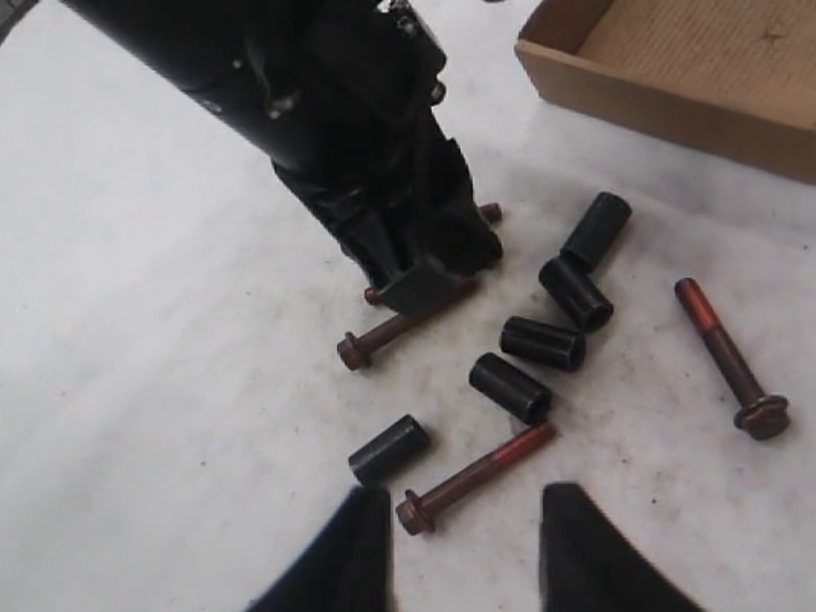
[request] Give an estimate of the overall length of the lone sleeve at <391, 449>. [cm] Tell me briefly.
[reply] Lengthwise, the lone sleeve at <391, 449> comes in at around 3.7 cm.
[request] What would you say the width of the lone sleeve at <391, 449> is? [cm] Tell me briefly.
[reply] A gripper closing on the lone sleeve at <391, 449> needs an opening of about 1.7 cm.
